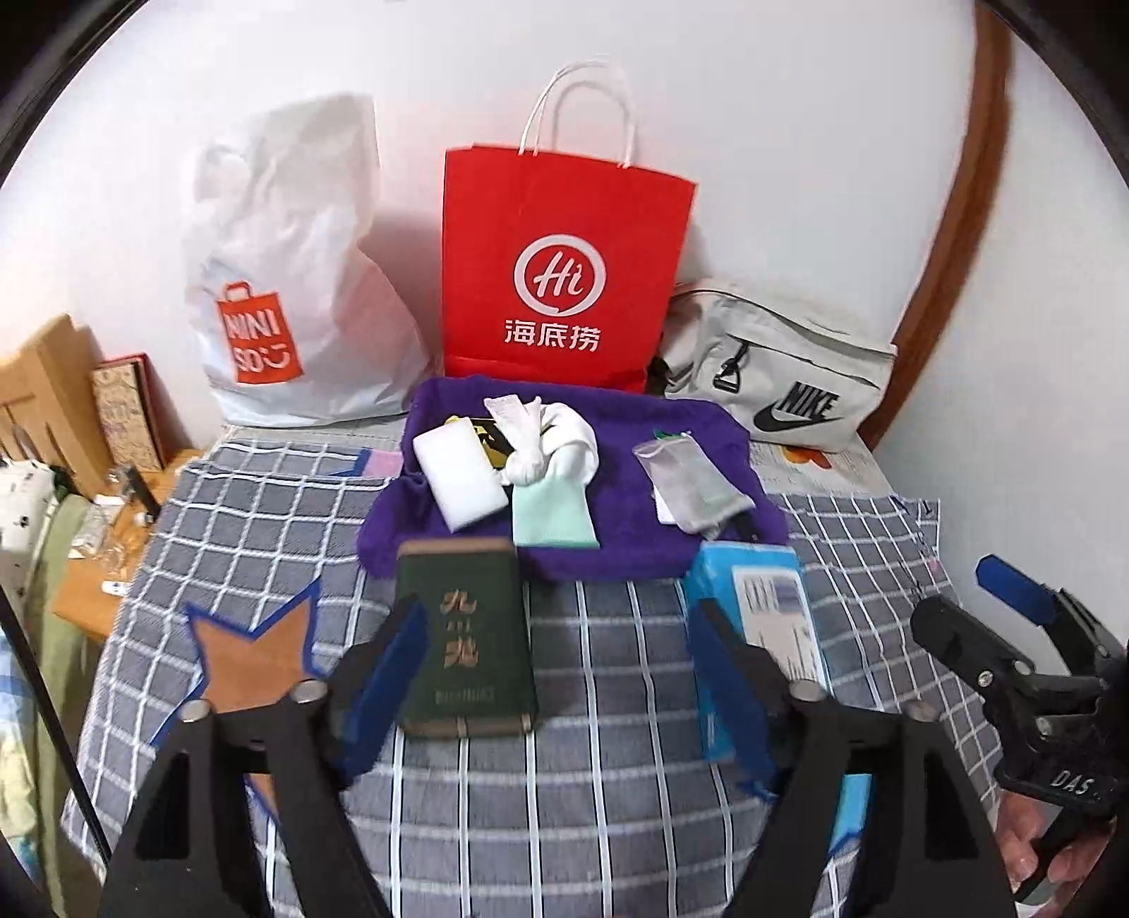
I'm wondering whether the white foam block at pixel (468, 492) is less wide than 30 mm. No.
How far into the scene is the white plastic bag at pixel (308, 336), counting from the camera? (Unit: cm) 30.4 cm.
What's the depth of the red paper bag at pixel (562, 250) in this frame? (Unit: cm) 35.4 cm.
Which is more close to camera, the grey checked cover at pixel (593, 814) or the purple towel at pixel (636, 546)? The grey checked cover.
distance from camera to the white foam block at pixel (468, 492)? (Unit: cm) 32.7 cm.
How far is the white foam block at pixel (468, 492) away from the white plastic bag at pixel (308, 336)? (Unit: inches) 7.6 in.
